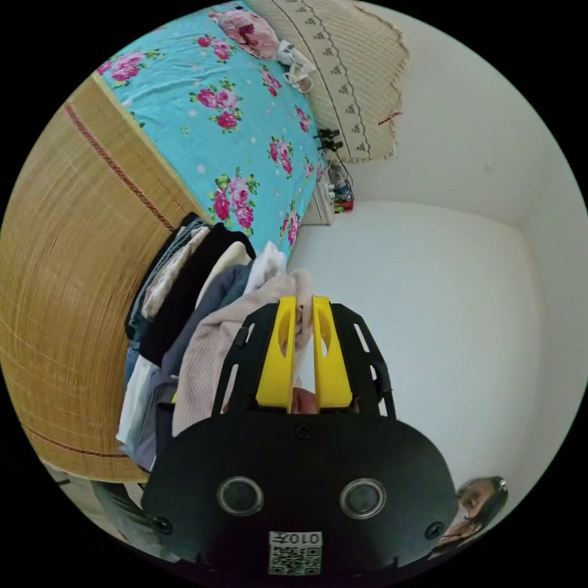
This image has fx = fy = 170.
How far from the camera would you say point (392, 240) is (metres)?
Around 1.528 m.
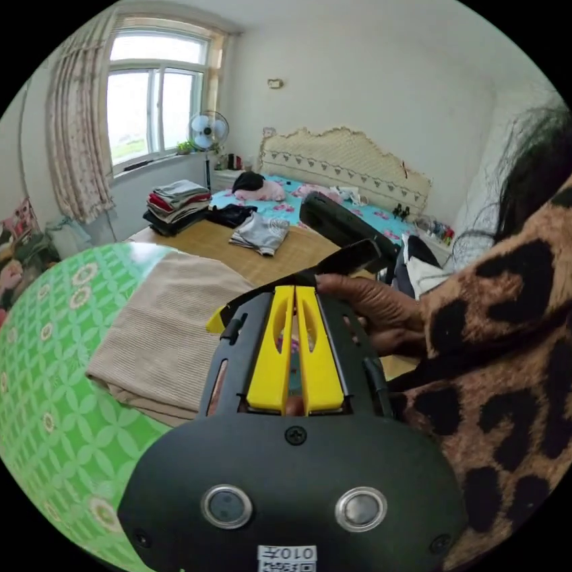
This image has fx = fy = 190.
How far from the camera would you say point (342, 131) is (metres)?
Around 1.945 m.
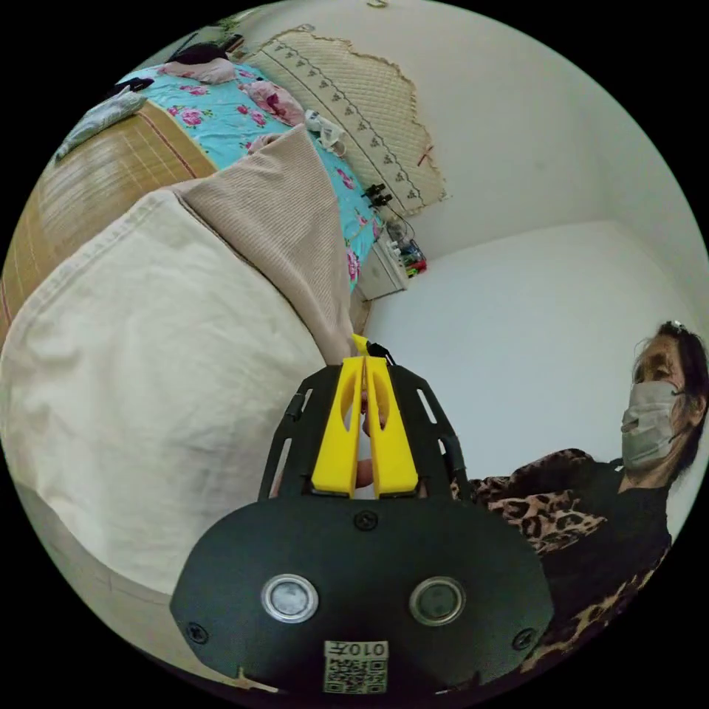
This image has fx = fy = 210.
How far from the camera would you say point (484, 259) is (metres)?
Around 1.638 m.
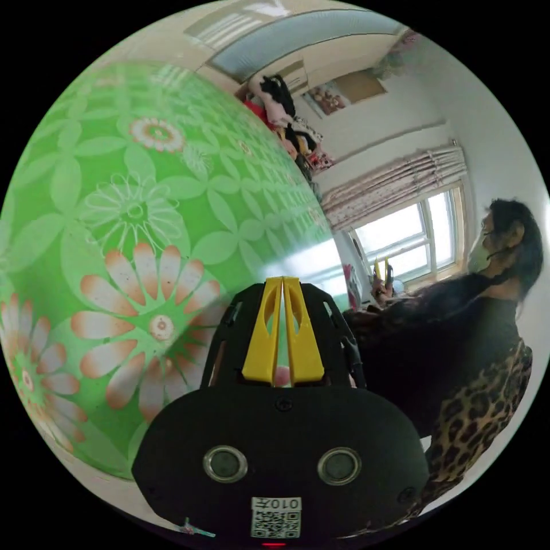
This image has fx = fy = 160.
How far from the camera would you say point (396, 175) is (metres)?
Around 1.746 m.
